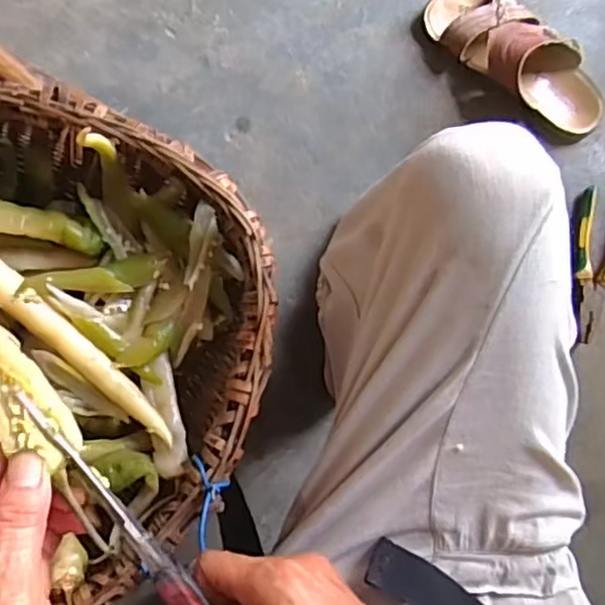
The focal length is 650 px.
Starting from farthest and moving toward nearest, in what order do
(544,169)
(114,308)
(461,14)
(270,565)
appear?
(461,14) → (114,308) → (544,169) → (270,565)

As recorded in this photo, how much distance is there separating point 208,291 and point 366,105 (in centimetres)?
48.5

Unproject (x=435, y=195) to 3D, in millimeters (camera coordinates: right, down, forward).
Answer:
(75, -60, 370)

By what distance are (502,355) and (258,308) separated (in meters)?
0.147

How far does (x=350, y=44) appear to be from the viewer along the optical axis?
0.847 m

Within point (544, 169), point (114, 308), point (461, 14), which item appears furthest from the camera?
point (461, 14)

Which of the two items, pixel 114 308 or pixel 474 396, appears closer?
pixel 474 396

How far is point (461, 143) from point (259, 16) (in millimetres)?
577

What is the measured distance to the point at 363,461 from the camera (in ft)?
1.326

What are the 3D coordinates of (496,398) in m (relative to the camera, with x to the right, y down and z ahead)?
(0.113, 0.055, 0.383)

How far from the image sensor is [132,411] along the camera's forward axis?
0.422 m

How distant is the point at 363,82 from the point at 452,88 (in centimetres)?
11.5

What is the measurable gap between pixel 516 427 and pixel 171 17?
0.701 m

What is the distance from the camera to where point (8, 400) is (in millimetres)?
286

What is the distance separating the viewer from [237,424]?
0.403m

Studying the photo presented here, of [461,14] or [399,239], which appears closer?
[399,239]

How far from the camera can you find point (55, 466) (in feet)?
0.933

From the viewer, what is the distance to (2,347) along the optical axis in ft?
0.951

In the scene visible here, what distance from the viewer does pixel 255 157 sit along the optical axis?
84.0cm

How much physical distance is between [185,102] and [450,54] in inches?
13.62

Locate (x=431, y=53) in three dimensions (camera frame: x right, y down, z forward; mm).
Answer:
(166, -322, 849)

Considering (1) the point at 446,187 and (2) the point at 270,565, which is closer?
(2) the point at 270,565

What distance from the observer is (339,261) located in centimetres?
44.7
